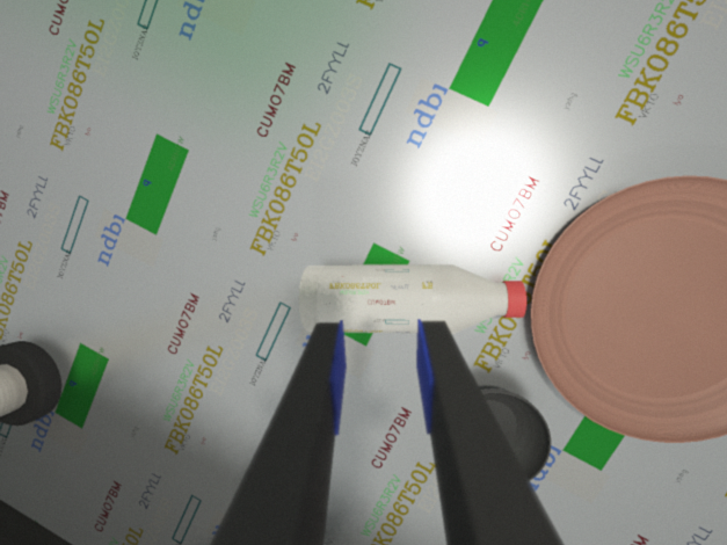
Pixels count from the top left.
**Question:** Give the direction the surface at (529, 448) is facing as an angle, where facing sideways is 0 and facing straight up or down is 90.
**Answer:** 43°

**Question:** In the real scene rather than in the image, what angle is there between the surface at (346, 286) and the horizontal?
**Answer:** 29°

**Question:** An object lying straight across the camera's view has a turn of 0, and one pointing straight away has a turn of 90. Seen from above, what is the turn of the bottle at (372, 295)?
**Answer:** 1°

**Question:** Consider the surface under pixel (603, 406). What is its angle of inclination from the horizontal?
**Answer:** 21°

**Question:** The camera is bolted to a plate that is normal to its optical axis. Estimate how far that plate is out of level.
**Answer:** 11°

